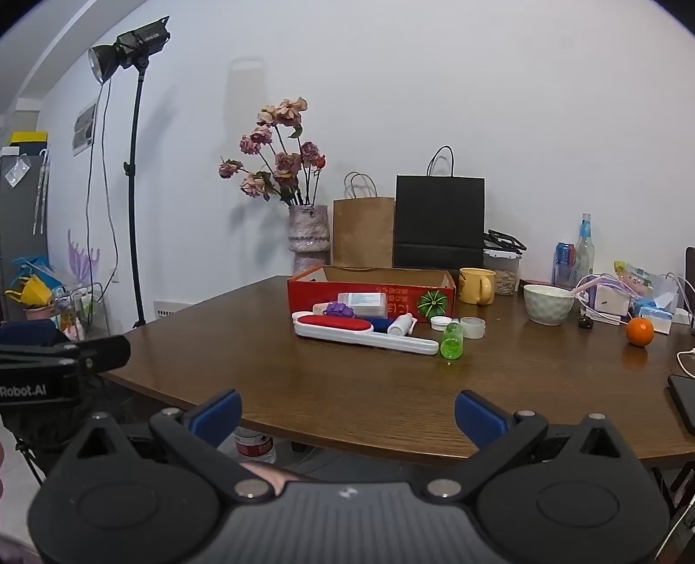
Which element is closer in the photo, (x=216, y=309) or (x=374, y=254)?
(x=216, y=309)

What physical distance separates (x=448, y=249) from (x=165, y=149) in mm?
1327

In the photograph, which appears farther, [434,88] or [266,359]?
[434,88]

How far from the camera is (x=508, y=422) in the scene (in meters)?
0.08

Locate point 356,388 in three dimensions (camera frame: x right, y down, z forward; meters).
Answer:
(0.011, 0.124, 0.371)

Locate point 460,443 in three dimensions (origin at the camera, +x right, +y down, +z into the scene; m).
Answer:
(0.103, 0.145, 0.260)

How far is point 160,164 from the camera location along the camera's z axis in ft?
4.31

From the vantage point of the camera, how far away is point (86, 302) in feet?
4.64

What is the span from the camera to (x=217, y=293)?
4.324 feet

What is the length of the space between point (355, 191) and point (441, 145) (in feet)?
1.04

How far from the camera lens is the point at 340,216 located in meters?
1.04

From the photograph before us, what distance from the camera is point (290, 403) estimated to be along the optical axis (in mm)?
337

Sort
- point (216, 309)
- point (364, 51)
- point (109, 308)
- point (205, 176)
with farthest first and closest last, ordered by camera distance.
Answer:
point (109, 308)
point (205, 176)
point (364, 51)
point (216, 309)

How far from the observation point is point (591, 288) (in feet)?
2.08

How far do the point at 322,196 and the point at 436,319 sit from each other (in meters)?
0.67

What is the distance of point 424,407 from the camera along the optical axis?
325mm

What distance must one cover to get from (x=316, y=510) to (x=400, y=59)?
3.915 feet

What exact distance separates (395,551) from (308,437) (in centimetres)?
27.2

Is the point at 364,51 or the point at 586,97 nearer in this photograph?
the point at 586,97

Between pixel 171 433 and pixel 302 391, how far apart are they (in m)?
0.31

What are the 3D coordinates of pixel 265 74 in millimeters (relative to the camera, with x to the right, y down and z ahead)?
(-319, -827, 1078)

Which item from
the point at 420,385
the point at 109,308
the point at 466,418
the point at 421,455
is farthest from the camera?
the point at 109,308

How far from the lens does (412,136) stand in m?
0.96
